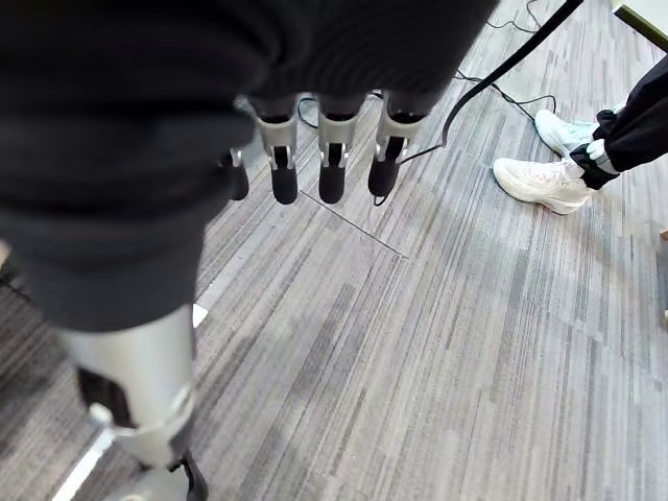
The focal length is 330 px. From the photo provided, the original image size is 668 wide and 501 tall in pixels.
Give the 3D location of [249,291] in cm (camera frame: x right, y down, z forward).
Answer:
(-13.5, 4.0, 57.6)

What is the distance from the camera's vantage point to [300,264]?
62.3 cm

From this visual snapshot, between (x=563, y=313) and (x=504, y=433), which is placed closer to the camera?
(x=504, y=433)

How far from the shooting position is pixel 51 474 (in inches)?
16.56

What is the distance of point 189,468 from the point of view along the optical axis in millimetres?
410

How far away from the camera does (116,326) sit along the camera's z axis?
81mm

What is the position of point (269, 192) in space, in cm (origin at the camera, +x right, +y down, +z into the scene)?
(-11.8, -16.0, 67.9)

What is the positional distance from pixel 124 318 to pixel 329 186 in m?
0.133

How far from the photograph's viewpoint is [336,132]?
16.0 cm

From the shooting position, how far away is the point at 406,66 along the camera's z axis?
7.6 cm

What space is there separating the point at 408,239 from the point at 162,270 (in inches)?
26.96

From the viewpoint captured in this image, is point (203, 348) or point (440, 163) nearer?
point (203, 348)

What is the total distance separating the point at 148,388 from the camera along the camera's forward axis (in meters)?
0.104

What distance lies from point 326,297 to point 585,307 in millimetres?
631

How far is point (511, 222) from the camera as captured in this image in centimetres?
82.8

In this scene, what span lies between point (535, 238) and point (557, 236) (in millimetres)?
75

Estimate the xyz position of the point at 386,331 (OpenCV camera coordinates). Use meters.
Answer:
(0.112, 0.116, 0.611)

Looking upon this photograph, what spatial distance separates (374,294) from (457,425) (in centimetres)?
26.8

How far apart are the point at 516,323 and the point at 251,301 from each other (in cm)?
55.5

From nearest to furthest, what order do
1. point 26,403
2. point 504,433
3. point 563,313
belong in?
point 26,403, point 504,433, point 563,313

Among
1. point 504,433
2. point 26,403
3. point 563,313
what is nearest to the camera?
point 26,403

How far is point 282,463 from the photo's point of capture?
480mm
